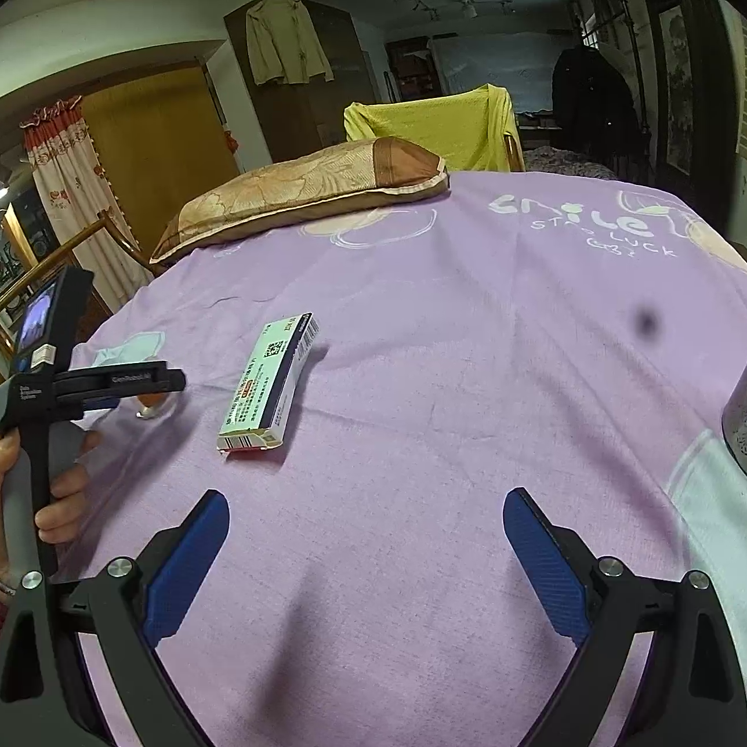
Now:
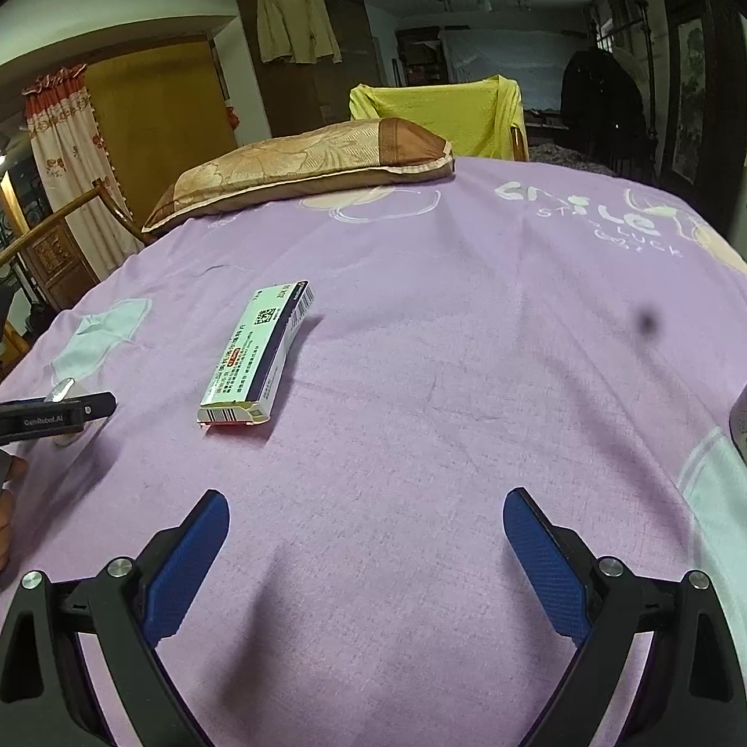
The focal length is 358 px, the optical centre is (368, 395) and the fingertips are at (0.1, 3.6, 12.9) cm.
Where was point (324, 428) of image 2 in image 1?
[334, 453]
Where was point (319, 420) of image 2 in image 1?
[329, 445]
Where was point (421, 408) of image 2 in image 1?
[423, 431]
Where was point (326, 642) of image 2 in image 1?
[340, 645]
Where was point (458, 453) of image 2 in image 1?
[457, 471]
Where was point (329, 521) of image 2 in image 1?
[341, 537]
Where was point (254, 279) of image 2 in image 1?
[263, 311]
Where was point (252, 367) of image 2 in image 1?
[264, 396]
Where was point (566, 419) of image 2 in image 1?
[558, 434]
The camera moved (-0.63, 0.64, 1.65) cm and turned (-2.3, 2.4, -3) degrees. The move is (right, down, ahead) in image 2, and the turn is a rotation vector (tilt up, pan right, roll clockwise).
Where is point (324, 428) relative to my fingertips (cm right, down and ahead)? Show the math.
Same point in image 1: (334, 453)
Lens distortion: small
With the camera's turn undone = (334, 453) rotated by (2.3, -2.4, 3) degrees = (316, 436)
Disparity in x = 316 − 324 = -8 px, too small to triangulate
Depth by eye ≈ 18.4 cm
Right of the camera = (x − centre x) × depth ÷ focal length = (324 − 368) × 18.4 ÷ 358 = -2.3 cm
Down from the camera = (y − centre y) × depth ÷ focal length = (428 − 395) × 18.4 ÷ 358 = 1.7 cm
Offset = (right, down, depth) − fingertips = (-2.3, 1.7, 18.4) − (0.1, 3.6, 12.9) = (-2.4, -1.9, 5.5) cm
Is that point where the fingertips would close? no
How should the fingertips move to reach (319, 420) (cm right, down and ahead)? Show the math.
Same point in image 1: (329, 445)
Lens distortion: small
With the camera's turn undone = (329, 445) rotated by (2.3, -2.4, 3) degrees = (312, 428)
Disparity in y = 428 − 420 = 8 px, too small to triangulate
Depth by eye ≈ 18.8 cm
Right of the camera = (x − centre x) × depth ÷ focal length = (319 − 368) × 18.8 ÷ 358 = -2.6 cm
Down from the camera = (y − centre y) × depth ÷ focal length = (420 − 395) × 18.8 ÷ 358 = 1.3 cm
Offset = (right, down, depth) − fingertips = (-2.6, 1.3, 18.8) − (0.1, 3.6, 12.9) = (-2.7, -2.3, 5.9) cm
Is that point where the fingertips would close? no
